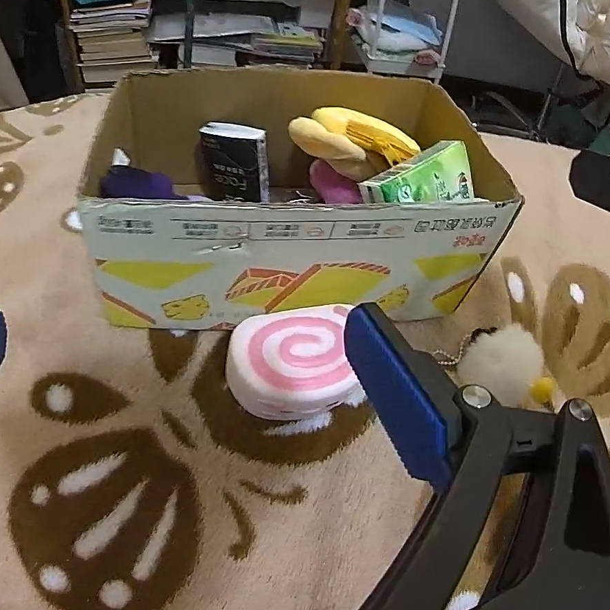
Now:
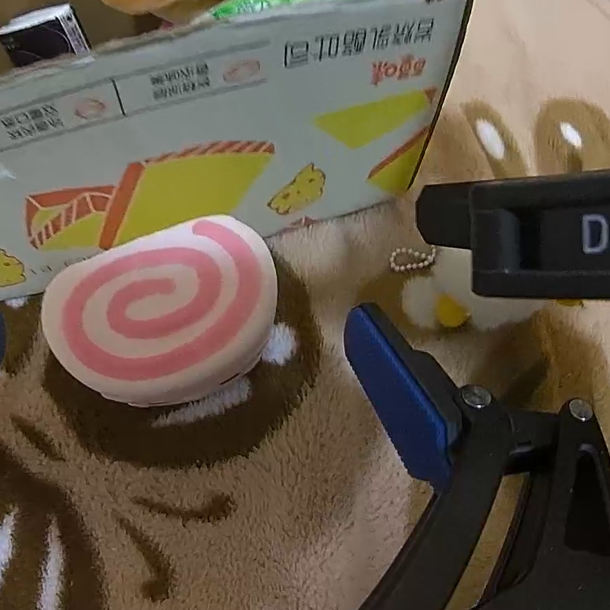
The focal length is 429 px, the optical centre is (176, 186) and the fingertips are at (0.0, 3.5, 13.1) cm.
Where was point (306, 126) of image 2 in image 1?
[411, 263]
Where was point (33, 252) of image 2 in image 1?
[222, 301]
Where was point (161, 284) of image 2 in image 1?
[313, 337]
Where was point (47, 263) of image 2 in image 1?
[223, 311]
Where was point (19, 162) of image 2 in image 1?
[258, 248]
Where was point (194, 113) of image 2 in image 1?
[361, 245]
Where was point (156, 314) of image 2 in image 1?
[307, 354]
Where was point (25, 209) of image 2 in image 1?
[240, 275]
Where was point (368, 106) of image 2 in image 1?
[446, 258]
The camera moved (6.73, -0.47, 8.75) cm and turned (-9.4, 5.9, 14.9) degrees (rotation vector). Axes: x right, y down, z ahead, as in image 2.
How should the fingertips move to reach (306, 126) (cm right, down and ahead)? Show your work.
Match in image 1: (411, 263)
Lens distortion: too large to triangulate
Depth by eye ≈ 13.6 cm
Right of the camera ≈ 4.3 cm
Down from the camera ≈ -2.0 cm
From the fingertips = (right, down, depth) - fingertips = (4.3, -2.0, 13.6) - (0.0, 3.5, 13.1) = (4.3, -5.5, 0.5) cm
Is that point where the fingertips would close? no
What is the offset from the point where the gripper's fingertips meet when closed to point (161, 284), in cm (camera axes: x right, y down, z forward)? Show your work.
Match in image 1: (313, 337)
Lens distortion: too large to triangulate
Depth by eye ≈ 13.3 cm
Right of the camera = (x - centre x) * depth / focal length = (161 - 176) * 13.3 / 429 = -0.5 cm
Down from the camera = (y - centre y) * depth / focal length = (284 - 186) * 13.3 / 429 = 3.0 cm
From the fingertips = (right, down, depth) - fingertips = (-0.5, 3.0, 13.3) - (0.0, 3.5, 13.1) = (-0.5, -0.5, 0.2) cm
Is that point where the fingertips would close? yes
